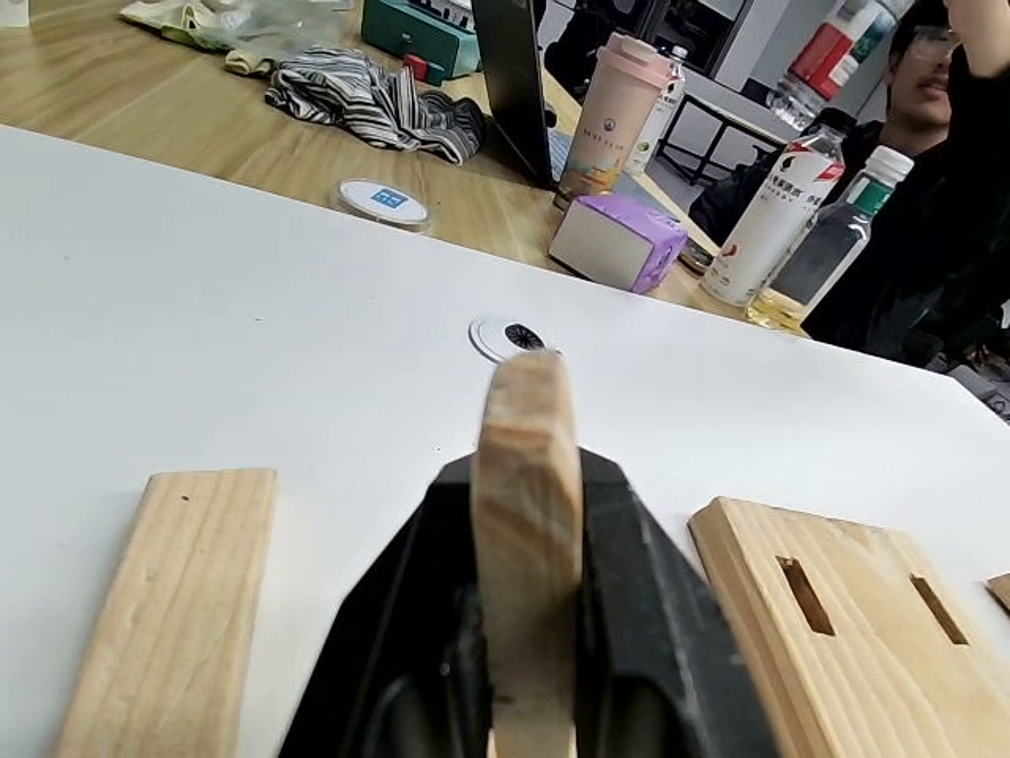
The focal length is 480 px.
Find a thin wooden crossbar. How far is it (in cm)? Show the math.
Pixel: (529, 428)
Edges: (475, 553), (581, 553)
Apparent span = 581 - 475 = 106 px
Actual span ~ 1.3 cm
Distance from the camera = focal length * actual span / apparent span = 480 * 1.3 / 106 = 5.9 cm
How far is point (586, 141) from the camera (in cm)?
59.5
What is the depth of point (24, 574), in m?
0.14
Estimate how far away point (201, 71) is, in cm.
51.7
